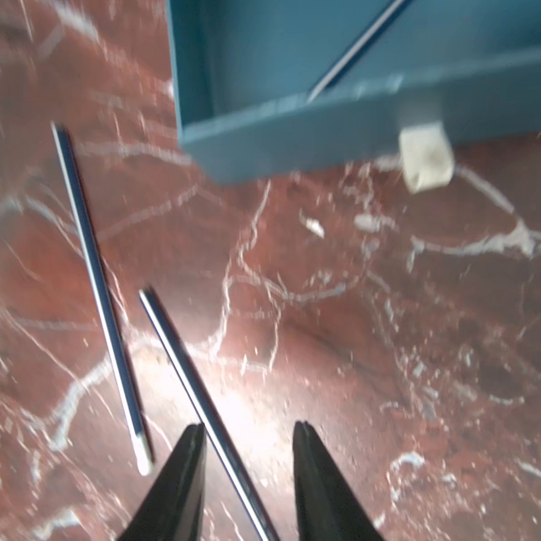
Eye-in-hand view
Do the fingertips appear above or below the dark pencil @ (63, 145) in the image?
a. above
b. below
b
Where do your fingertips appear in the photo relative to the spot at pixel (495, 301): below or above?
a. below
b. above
a
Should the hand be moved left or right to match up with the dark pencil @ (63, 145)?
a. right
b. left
b
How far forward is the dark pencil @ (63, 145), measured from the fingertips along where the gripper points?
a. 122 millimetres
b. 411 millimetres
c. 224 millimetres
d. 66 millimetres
a
